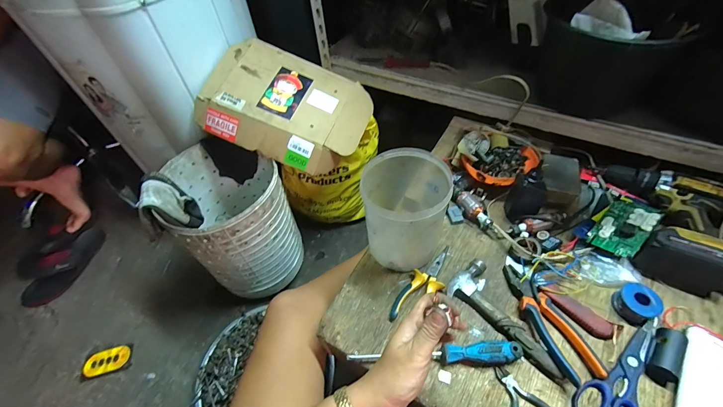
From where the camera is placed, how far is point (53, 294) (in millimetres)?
954

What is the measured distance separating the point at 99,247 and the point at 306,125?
88.1 centimetres

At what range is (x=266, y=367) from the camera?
0.531 meters

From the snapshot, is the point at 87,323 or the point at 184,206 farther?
the point at 87,323

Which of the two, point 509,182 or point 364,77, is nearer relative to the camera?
point 509,182

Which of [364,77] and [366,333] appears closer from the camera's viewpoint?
[366,333]

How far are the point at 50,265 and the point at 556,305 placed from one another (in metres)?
1.342

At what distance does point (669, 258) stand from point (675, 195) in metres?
0.151

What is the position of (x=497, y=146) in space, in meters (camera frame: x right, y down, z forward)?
(0.289, -0.122, 0.684)

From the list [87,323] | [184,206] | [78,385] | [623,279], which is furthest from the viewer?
[87,323]

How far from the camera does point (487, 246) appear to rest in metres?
0.600

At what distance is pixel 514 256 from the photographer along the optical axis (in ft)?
1.894

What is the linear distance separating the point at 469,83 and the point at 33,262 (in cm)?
136.4

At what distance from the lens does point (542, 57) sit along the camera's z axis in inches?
26.10

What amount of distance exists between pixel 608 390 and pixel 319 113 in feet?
2.212

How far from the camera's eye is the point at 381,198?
607mm

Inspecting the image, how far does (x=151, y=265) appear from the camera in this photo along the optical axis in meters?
1.026

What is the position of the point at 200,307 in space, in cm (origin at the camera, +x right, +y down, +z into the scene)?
(-45.2, 29.1, 90.5)

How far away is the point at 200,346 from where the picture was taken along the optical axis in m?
0.837

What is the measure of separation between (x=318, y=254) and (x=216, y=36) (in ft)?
2.079

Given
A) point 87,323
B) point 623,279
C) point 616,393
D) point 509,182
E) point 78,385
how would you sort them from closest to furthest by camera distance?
point 616,393, point 623,279, point 509,182, point 78,385, point 87,323

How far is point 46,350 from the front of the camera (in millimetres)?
847

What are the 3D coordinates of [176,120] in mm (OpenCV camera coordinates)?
(-437, -195, 762)
